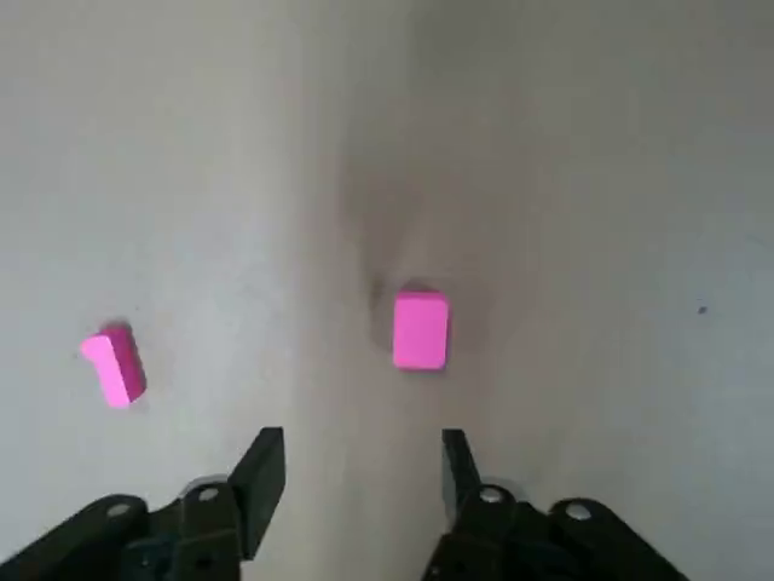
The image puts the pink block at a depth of 21 cm.
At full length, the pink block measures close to 4 cm.
